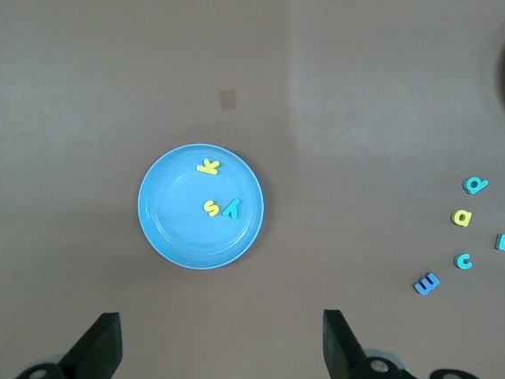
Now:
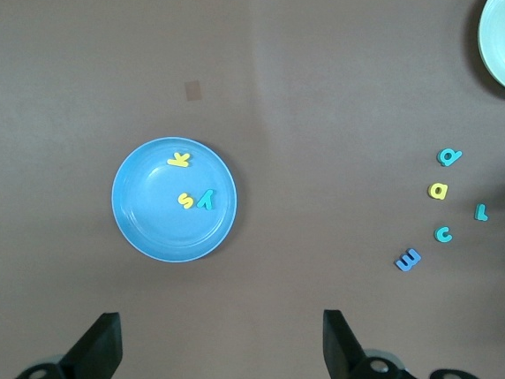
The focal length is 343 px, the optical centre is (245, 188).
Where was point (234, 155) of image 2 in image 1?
[263, 167]
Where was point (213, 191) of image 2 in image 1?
[239, 200]
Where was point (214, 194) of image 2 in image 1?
[241, 204]
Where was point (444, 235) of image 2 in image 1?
[464, 262]
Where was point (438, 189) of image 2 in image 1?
[462, 216]
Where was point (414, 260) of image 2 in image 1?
[433, 284]
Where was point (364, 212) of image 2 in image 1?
[387, 233]
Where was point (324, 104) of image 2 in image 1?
[356, 124]
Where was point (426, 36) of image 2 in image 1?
[462, 65]
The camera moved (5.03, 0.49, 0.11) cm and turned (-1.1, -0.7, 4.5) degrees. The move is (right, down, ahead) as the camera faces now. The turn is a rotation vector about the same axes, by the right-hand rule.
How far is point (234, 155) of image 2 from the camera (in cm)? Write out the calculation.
Same point in image 1: (263, 167)
Lens distortion: small
Corrected for the turn = (263, 167) rotated by (1.1, 0.7, -4.5) degrees = (265, 159)
Disparity in x = 265 − 234 = 31 px
Pixels from centre = 265 − 245 = 20 px
Depth = (focal length × move right − pixels from centre × move ahead) ÷ disparity = (343 × 5.03 − 20 × 0.11) ÷ 31 = (1725.29 − 2.2) ÷ 31 = 1723.09 ÷ 31 = 55.6 cm
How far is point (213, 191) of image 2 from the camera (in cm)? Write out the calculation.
Same point in image 1: (239, 200)
Lens distortion: small
Corrected for the turn = (239, 200) rotated by (1.1, 0.7, -4.5) degrees = (244, 194)
Disparity in x = 244 − 213 = 31 px
Pixels from centre = 244 − 245 = -1 px
Depth = (focal length × move right − pixels from centre × move ahead) ÷ disparity = (343 × 5.03 − (-1) × 0.11) ÷ 31 = (1725.29 − (-0.11)) ÷ 31 = 1725.4 ÷ 31 = 55.7 cm
